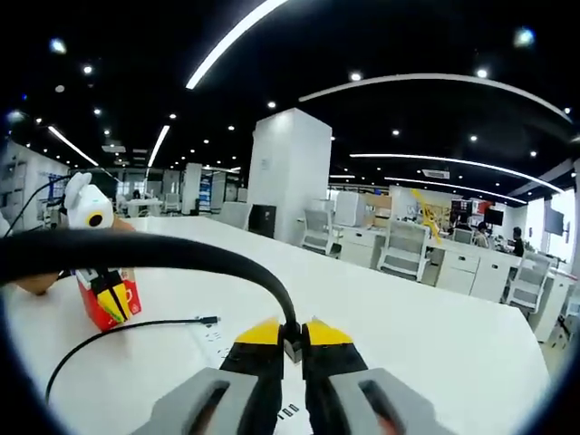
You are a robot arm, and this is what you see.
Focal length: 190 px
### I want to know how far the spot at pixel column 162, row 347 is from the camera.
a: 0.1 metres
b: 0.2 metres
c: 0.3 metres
b

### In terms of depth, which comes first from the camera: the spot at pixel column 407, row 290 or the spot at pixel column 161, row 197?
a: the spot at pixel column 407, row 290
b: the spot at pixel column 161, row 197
a

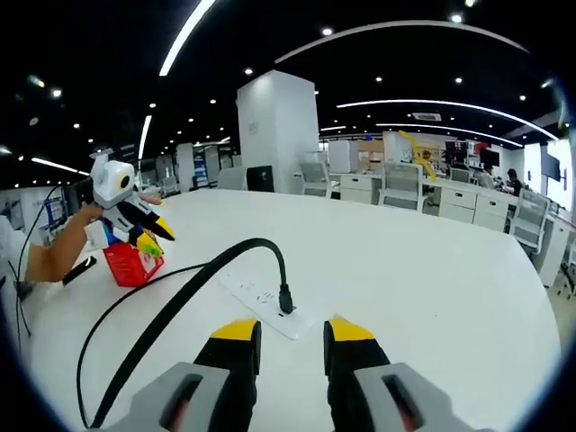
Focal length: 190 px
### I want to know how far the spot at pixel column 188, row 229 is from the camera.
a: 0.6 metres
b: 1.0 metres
a

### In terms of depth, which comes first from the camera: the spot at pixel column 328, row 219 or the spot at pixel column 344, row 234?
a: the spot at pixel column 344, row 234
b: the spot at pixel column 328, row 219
a

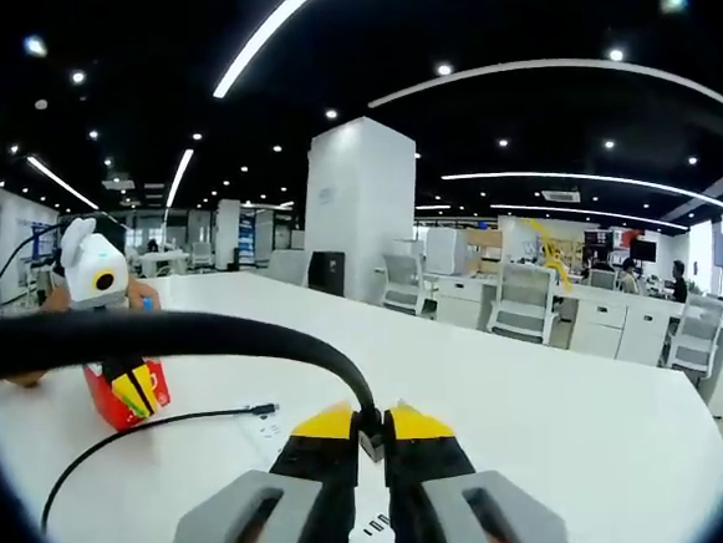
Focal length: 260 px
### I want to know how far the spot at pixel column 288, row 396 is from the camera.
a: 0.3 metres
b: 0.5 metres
a

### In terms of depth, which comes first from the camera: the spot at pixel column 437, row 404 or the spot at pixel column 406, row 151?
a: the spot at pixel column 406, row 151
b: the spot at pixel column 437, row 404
b

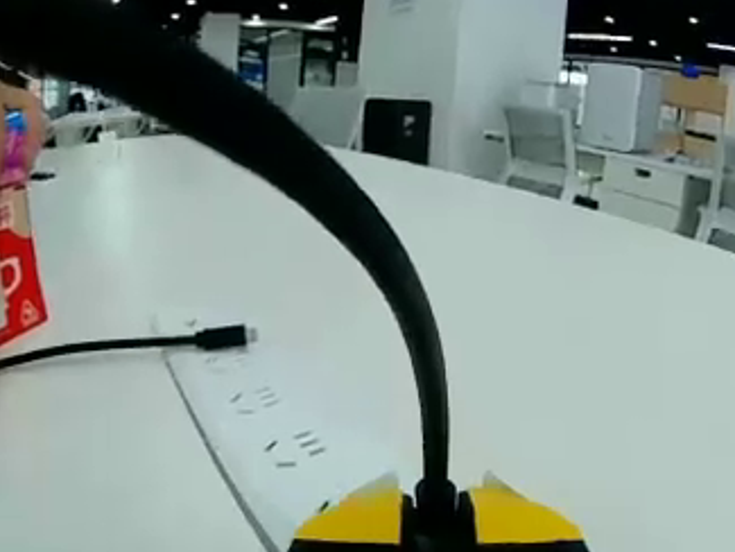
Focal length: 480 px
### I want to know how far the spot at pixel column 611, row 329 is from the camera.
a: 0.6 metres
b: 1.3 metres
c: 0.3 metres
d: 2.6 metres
c

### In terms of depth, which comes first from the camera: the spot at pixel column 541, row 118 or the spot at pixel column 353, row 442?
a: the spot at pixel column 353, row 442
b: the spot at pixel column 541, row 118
a

